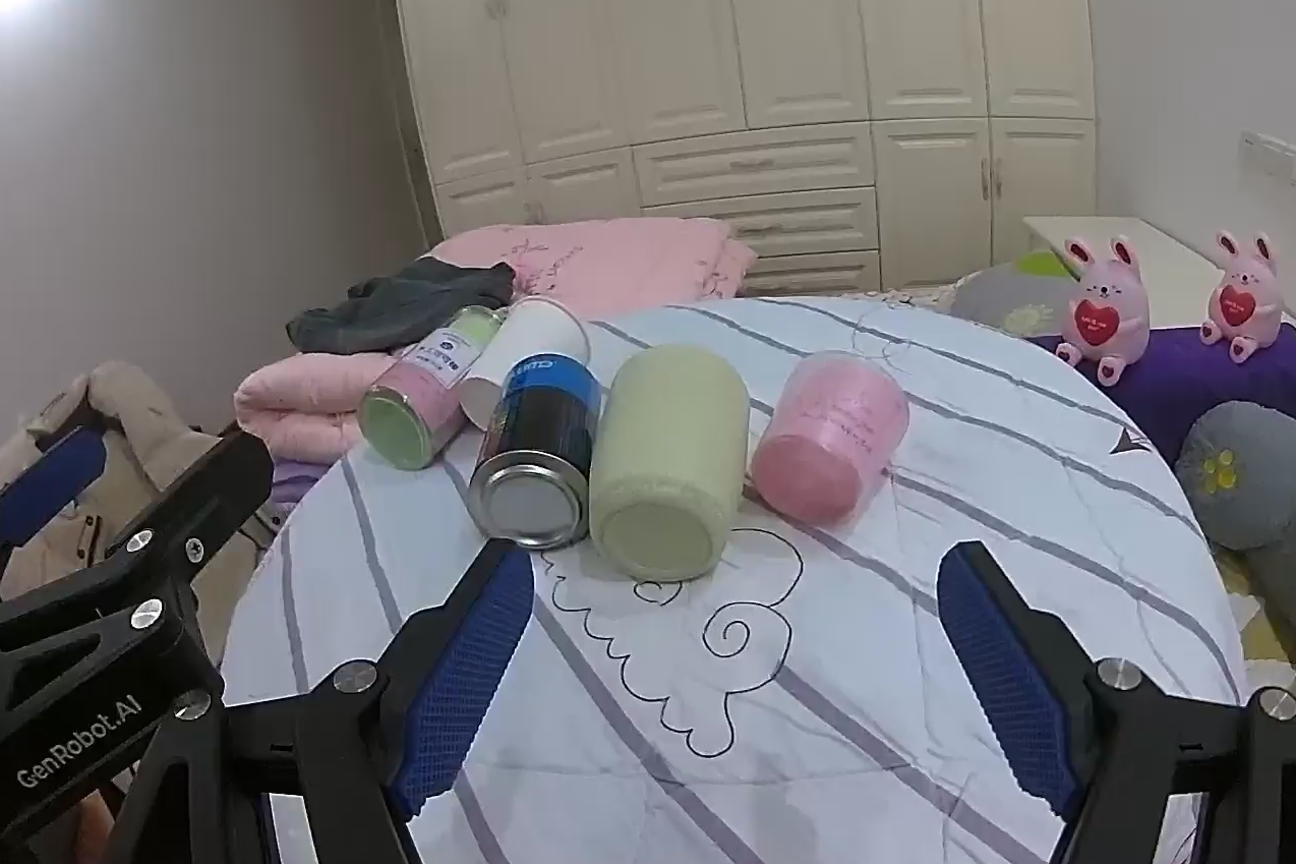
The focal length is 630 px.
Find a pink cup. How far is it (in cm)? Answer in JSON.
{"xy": [836, 425], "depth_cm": 28.2}
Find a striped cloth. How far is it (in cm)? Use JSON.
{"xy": [741, 789], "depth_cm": 17.9}
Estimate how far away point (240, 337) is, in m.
2.135
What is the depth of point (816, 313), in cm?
52.5
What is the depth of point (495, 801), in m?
0.177
